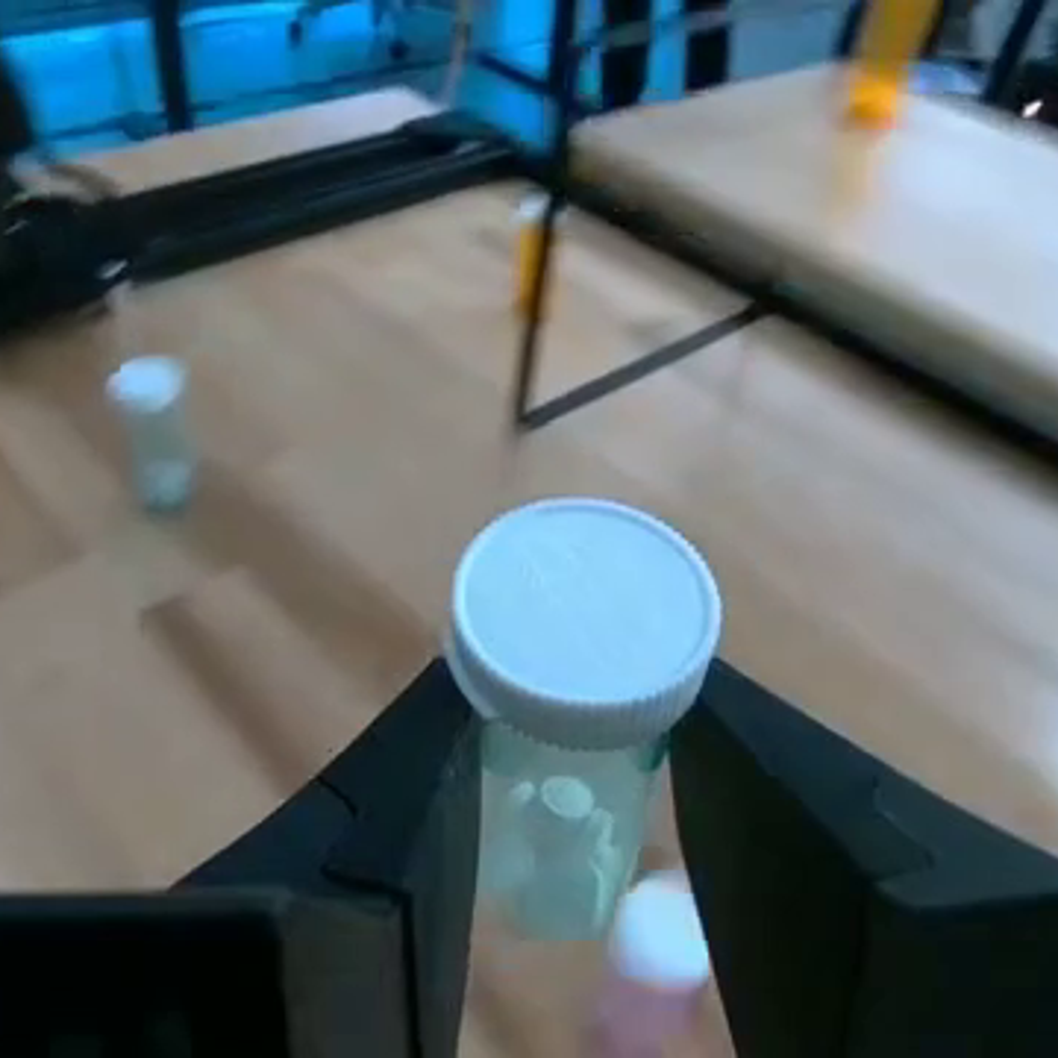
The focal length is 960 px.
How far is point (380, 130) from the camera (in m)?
0.733
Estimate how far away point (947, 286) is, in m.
0.304
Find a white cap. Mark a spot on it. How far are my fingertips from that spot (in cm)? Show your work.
Where the fingertips would meet: pixel (585, 690), depth ≈ 10.9 cm
White cap: pixel (586, 601), depth ≈ 8.9 cm
Forward = object depth - fingertip depth = 8.9 - 10.9 = -2.0 cm
Right of the fingertips ≈ -0.2 cm
Down from the fingertips ≈ -1.2 cm
Straight-line distance = √(forward² + right² + down²) = √((-2.0)² + (-0.2)² + (-1.2)²) = 2.3 cm
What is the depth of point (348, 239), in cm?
61.3
